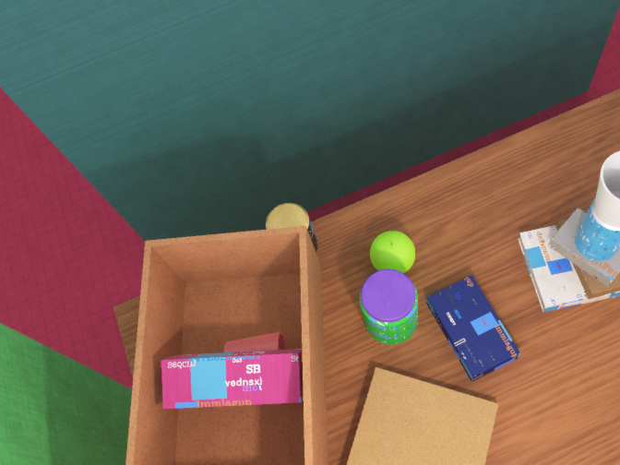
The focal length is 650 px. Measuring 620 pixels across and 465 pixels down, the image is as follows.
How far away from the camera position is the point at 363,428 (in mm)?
998

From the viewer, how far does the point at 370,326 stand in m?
1.03

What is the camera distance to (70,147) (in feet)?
4.34

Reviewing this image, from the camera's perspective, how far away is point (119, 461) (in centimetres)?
135.2

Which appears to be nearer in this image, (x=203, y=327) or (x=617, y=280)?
(x=617, y=280)

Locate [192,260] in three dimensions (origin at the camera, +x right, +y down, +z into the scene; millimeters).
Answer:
(-197, 47, 1096)

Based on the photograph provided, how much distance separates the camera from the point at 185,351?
1.13m

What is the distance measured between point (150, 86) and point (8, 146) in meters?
1.17

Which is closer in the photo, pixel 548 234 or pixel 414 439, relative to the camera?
pixel 414 439

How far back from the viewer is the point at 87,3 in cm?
106.0

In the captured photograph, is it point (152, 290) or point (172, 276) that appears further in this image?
point (172, 276)

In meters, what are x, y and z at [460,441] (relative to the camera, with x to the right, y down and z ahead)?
(0.226, 0.312, 0.969)

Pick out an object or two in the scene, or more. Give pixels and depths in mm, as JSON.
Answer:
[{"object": "jar", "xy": [389, 306], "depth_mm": 976}, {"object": "box", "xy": [472, 327], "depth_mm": 1039}]

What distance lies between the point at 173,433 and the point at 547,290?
65.2 centimetres

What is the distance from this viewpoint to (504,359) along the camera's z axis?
1.01 m

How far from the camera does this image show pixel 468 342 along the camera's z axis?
1030 mm

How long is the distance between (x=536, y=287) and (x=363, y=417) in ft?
1.19

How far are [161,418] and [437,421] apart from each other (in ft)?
1.40
